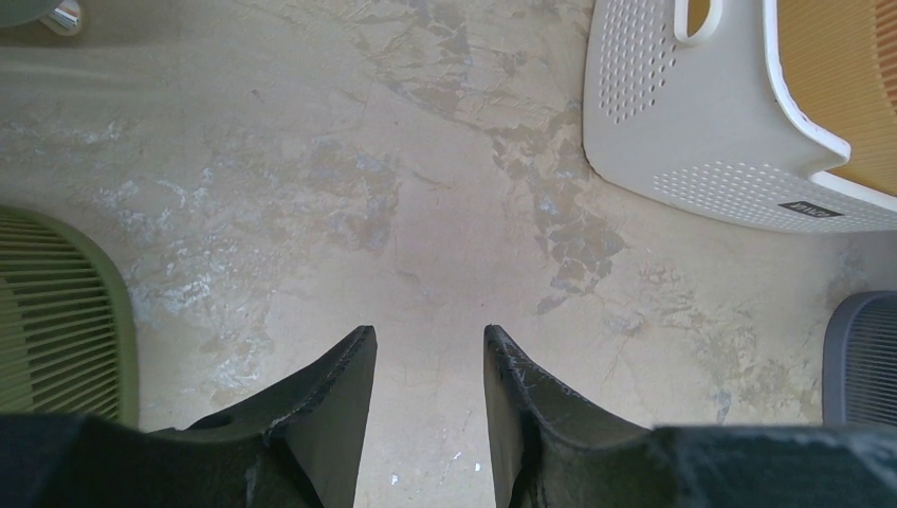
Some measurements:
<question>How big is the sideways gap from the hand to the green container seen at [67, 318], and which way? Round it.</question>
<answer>0.20 m to the left</answer>
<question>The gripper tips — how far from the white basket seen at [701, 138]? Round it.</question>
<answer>0.26 m</answer>
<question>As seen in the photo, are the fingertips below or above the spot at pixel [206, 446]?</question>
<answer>above</answer>
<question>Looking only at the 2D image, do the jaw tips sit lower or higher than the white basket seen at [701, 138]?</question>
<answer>lower</answer>
